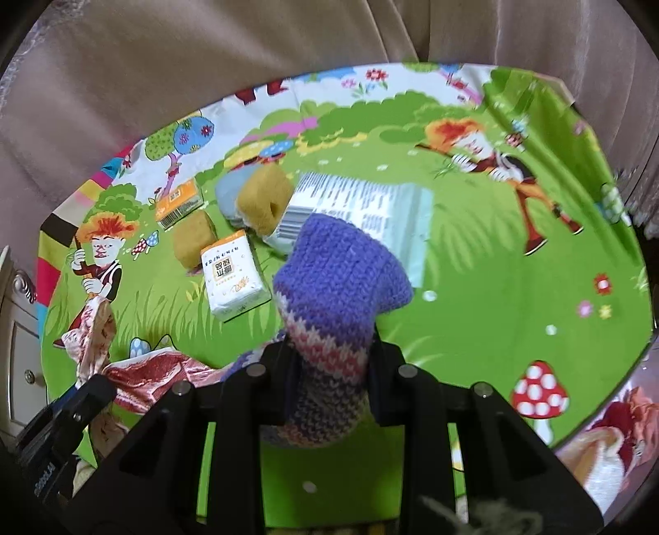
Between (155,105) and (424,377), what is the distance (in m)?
0.59

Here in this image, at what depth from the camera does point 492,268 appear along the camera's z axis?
0.631 ft

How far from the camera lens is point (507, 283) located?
0.594ft

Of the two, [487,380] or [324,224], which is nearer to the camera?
[324,224]

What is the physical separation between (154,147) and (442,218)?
22.66 inches

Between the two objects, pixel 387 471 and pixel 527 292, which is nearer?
pixel 387 471

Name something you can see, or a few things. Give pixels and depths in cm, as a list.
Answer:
- knitted purple sock [337, 288]: 9.0 cm

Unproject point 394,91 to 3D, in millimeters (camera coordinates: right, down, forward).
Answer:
(116, -309, 392)

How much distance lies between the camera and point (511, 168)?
10.14 inches

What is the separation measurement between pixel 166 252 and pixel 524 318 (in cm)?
39.8

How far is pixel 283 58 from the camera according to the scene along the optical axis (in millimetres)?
363

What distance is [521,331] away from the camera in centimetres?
15.7

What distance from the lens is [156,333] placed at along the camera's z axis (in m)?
0.21

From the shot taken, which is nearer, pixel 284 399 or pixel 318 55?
pixel 284 399

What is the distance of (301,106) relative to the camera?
0.41 metres

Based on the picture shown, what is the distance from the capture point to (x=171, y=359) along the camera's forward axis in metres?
0.15

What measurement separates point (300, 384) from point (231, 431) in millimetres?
41

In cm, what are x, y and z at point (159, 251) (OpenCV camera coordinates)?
(-23.5, -0.8, 28.7)
